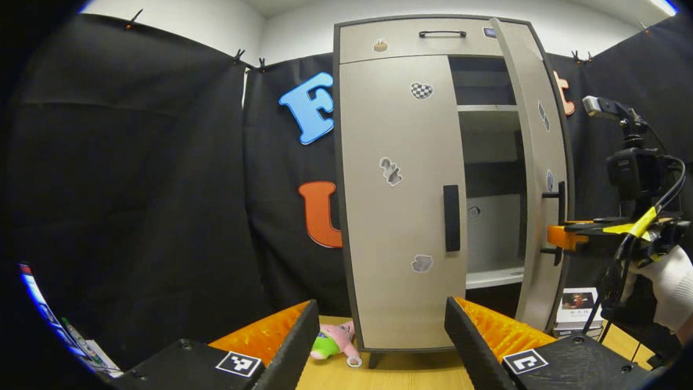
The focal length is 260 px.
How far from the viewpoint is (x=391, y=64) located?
0.476 metres

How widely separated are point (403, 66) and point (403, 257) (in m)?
0.462

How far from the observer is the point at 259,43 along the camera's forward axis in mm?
1356

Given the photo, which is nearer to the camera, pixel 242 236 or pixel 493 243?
pixel 493 243

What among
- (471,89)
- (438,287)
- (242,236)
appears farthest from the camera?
(242,236)

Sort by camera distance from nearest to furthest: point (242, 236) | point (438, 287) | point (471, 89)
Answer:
point (438, 287) < point (471, 89) < point (242, 236)

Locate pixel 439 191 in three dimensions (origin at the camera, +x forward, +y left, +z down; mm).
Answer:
(461, -179, -8)

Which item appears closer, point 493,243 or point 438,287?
point 438,287

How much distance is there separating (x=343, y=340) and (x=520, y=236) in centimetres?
69.7

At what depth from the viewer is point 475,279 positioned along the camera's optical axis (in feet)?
1.650

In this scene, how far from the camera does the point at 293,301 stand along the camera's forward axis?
106.0cm

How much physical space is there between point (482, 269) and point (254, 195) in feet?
3.050

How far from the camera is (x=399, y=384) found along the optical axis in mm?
491

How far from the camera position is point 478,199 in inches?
27.42

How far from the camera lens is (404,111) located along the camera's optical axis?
0.472 m

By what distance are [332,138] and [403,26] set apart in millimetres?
597

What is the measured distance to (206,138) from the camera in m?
0.848

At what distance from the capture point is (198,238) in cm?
80.8

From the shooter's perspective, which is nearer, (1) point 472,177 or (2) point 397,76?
(2) point 397,76

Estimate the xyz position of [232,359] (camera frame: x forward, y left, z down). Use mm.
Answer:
(68, 47, 69)

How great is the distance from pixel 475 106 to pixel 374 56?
0.258 meters

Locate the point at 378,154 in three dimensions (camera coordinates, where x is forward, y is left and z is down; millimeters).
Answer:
(488, -63, -91)

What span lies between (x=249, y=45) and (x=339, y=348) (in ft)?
6.195
